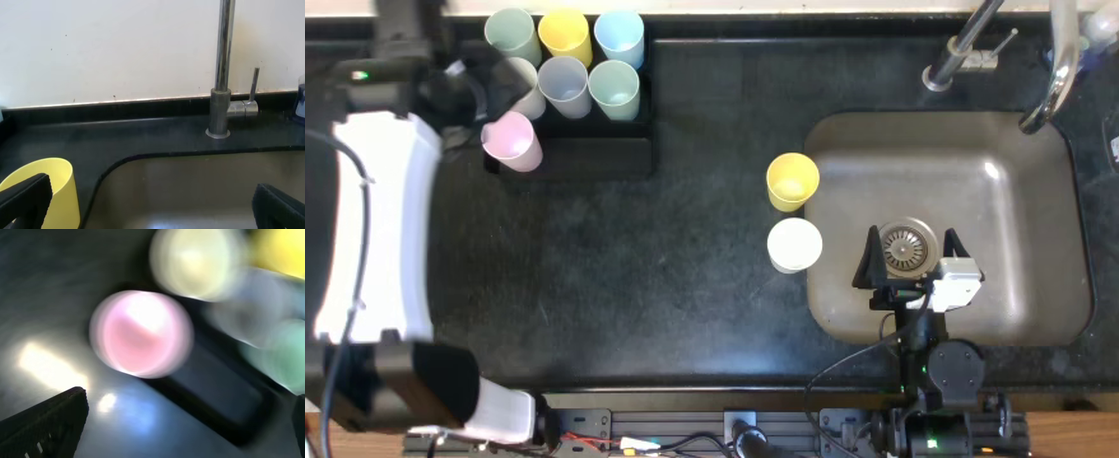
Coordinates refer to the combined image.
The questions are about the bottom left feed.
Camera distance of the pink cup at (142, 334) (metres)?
I'd say 0.215 m.
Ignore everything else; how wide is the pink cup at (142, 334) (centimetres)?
Close to 8.0 cm.
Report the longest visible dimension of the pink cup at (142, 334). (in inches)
Probably 5.2 in.
